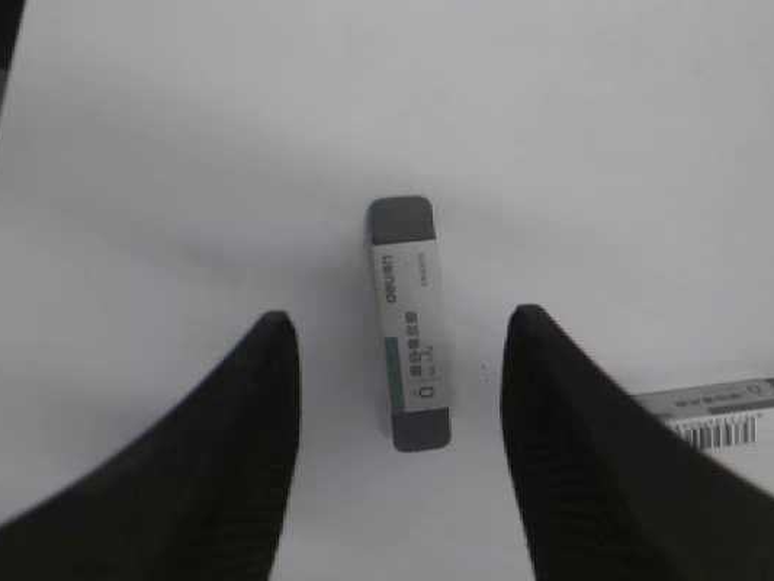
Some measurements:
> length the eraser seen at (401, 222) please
Roughly 6.5 centimeters.
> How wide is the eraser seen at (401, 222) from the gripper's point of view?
Roughly 1.6 centimeters.
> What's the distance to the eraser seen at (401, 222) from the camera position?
Roughly 17.7 centimeters.
